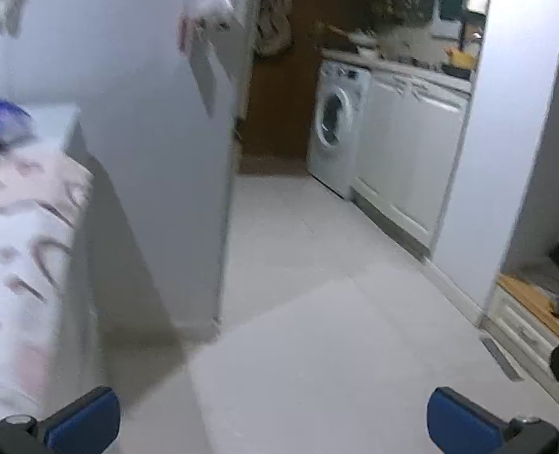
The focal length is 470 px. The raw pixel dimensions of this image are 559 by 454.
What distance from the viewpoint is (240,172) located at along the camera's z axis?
3186 mm

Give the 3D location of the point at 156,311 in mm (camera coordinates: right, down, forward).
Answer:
(-374, 252, 1366)

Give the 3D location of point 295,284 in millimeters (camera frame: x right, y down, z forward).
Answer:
(63, 232, 1875)

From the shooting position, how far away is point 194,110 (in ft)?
3.805

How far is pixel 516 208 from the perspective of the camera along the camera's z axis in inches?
61.98

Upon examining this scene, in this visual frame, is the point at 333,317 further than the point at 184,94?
Yes

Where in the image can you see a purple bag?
(4, 119)

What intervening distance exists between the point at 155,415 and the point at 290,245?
1.205 metres

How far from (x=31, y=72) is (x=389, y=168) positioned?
1.891 m

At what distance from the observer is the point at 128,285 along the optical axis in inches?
51.10

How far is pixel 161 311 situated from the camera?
1.371 meters

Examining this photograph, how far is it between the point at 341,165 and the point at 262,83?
896 millimetres

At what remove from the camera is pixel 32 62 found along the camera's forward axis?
97.2cm

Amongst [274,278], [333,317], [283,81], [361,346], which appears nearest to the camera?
[361,346]

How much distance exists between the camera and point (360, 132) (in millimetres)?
2722

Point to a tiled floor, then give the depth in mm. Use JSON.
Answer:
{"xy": [337, 278], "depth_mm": 1969}

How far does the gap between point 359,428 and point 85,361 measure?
31.60 inches

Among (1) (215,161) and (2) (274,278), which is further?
(2) (274,278)

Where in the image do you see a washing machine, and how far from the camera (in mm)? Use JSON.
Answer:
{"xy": [337, 122], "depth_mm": 2914}

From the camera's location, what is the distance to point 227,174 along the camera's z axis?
126.5cm

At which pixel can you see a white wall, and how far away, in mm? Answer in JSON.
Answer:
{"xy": [100, 66], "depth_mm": 1034}
